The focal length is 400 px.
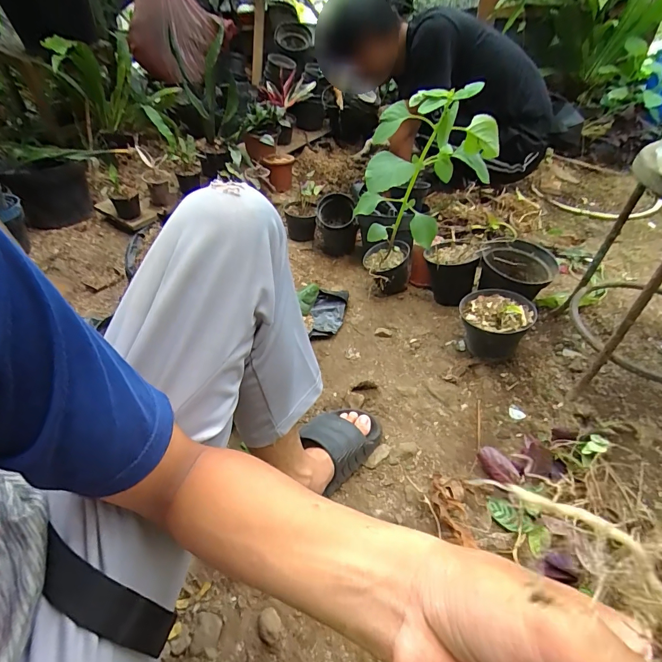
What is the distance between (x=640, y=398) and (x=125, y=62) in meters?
2.12

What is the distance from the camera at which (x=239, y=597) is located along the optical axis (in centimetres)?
57.3

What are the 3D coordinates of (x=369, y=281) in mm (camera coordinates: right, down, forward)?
(109, -141, 1124)

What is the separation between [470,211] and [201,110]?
95.1 cm

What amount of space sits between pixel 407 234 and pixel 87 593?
1012 mm

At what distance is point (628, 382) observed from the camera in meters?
0.81

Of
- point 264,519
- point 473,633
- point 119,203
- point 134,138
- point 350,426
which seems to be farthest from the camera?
point 134,138

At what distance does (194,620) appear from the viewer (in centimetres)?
55.5

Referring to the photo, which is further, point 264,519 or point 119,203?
point 119,203

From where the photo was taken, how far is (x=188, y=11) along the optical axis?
6.769 feet

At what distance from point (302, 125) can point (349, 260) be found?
992mm

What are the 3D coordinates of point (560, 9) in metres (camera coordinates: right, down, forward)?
(0.996, -1.392, 1.713)

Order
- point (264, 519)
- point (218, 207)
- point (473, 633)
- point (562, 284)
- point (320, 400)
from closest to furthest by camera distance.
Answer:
point (473, 633)
point (264, 519)
point (218, 207)
point (320, 400)
point (562, 284)

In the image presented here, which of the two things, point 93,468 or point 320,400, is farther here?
point 320,400

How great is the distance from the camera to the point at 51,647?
0.914 feet

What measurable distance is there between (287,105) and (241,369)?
67.00 inches

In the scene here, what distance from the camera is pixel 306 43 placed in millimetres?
1904

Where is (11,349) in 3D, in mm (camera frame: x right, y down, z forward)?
(-154, 9, 190)

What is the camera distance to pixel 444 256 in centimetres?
100.0

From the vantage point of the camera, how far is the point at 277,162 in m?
1.43

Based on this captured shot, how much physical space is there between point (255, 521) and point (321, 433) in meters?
0.43

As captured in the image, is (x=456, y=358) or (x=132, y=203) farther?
(x=132, y=203)

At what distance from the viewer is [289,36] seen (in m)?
2.01
